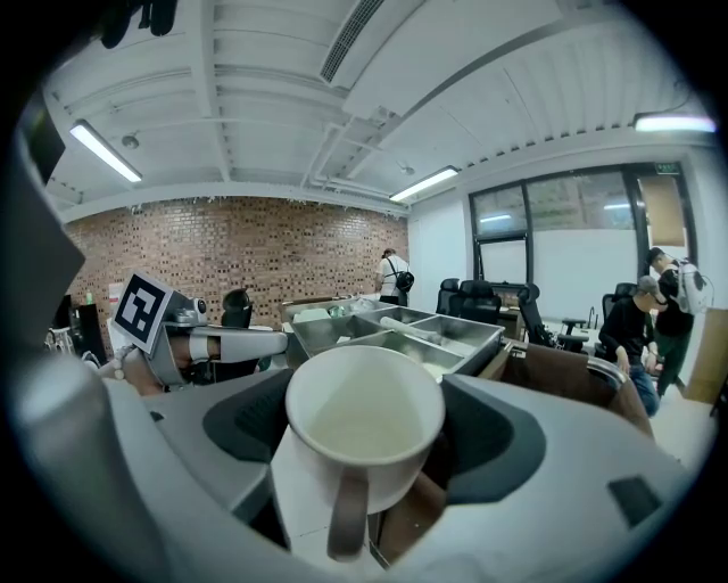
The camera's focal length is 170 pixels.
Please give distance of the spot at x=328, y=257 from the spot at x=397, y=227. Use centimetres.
170.2 centimetres

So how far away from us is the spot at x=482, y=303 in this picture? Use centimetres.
143.9 centimetres

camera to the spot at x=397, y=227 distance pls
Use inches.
138.8 inches

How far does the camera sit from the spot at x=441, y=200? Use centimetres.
281.8 centimetres

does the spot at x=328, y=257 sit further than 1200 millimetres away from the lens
yes

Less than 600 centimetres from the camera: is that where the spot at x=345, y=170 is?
yes

